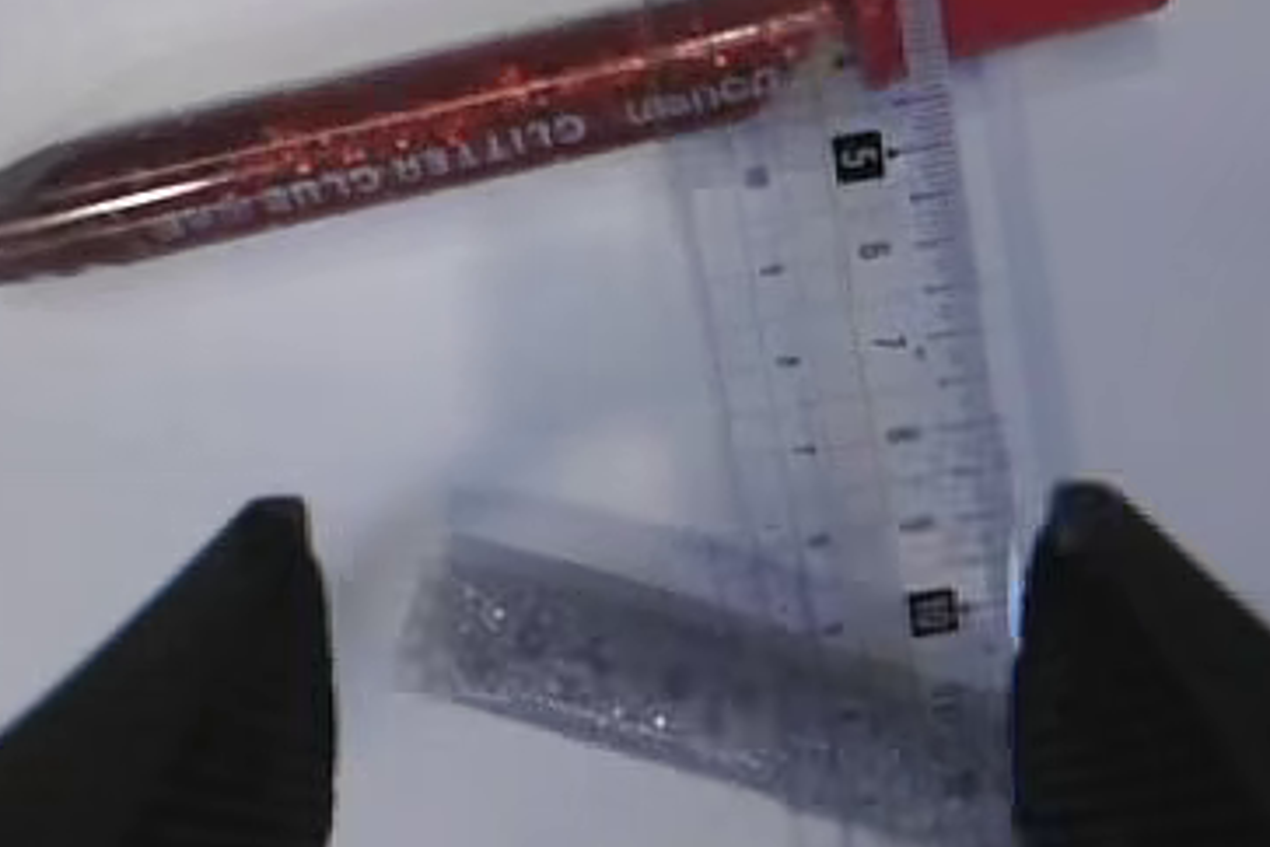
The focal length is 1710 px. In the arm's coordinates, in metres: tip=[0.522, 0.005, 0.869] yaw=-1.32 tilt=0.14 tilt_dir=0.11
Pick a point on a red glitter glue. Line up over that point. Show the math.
Red glitter glue: pixel (551, 96)
Spot straight below the gripper: (640, 211)
Error right in the image ≈ -0.009 m
Error up in the image ≈ 0.016 m
Image right, in the arm's axes = (cos(yaw), sin(yaw)) = (cos(-1.32), sin(-1.32)) = (0.248, -0.969)
Image up, in the arm's axes = (-sin(yaw), cos(yaw)) = (0.969, 0.248)
Move = error right * image right + error up * image up = -0.009 * (0.248, -0.969) + 0.016 * (0.969, 0.248) = (0.013, 0.013) m
Goal = tip + move = (0.522, 0.005) + (0.013, 0.013) = (0.535, 0.018) m
Length of the move = sqrt(0.013^2 + 0.013^2) = 0.018 m
Lined up before the move (within 0.02 m)? 0.018 < 0.02, so yes
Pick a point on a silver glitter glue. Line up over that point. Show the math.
Silver glitter glue: pixel (694, 684)
Spot straight below the gripper: (640, 211)
Error right in the image ≈ 0.006 m
Error up in the image ≈ -0.050 m
Image right, in the arm's axes = (cos(yaw), sin(yaw)) = (cos(-1.32), sin(-1.32)) = (0.248, -0.969)
Image up, in the arm's axes = (-sin(yaw), cos(yaw)) = (0.969, 0.248)
Move = error right * image right + error up * image up = 0.006 * (0.248, -0.969) + (-0.050) * (0.969, 0.248) = (-0.047, -0.018) m
Goal = tip + move = (0.522, 0.005) + (-0.047, -0.018) = (0.475, -0.013) m
Length of the move = sqrt((-0.047)^2 + (-0.018)^2) = 0.050 m
Lined up before the move (within 0.02 m)? 0.050 >= 0.02, so no
